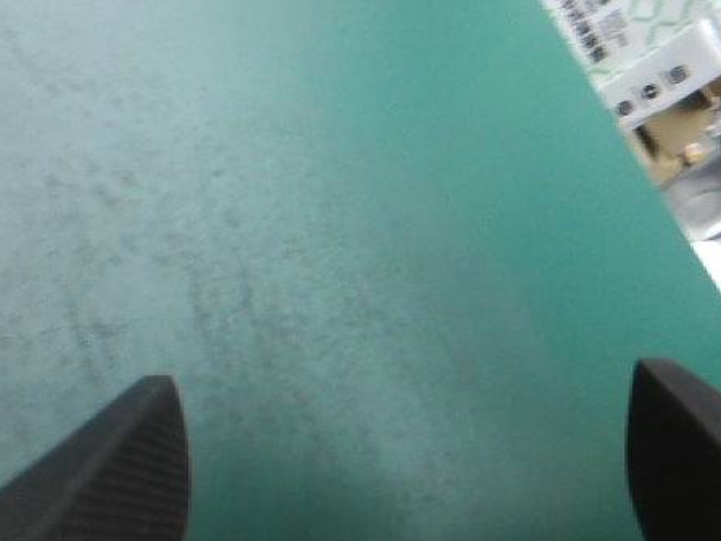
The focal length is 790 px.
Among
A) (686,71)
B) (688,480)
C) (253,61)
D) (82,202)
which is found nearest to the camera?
(688,480)

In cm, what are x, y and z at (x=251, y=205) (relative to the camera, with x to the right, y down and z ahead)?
(-5.0, -3.0, 37.1)

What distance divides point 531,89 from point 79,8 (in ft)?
1.49

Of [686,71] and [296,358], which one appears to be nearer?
[296,358]

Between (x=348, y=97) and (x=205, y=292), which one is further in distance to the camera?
(x=348, y=97)

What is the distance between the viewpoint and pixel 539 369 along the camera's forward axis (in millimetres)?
468

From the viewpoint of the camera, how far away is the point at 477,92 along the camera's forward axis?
0.62 metres

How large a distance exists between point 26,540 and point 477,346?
370mm

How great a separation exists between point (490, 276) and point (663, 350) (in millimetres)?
200

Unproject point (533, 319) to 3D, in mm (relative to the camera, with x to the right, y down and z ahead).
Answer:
(107, 30, 492)

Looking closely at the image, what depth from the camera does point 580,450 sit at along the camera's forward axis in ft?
1.49

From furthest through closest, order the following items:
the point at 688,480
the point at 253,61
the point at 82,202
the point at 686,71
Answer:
the point at 686,71 > the point at 253,61 > the point at 82,202 > the point at 688,480

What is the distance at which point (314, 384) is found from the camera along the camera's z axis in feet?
1.12

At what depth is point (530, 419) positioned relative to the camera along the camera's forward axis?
434 mm

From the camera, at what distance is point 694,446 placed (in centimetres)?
9.5

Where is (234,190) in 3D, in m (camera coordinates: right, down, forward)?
(-0.058, -0.037, 0.367)

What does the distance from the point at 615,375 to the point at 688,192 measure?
88.0 centimetres

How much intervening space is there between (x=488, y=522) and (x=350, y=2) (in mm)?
359

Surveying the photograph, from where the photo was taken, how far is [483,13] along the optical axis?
73.2cm

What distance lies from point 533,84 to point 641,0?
0.48m

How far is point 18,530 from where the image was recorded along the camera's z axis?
80 millimetres

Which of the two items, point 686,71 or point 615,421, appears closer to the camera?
point 615,421

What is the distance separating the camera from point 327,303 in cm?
37.1
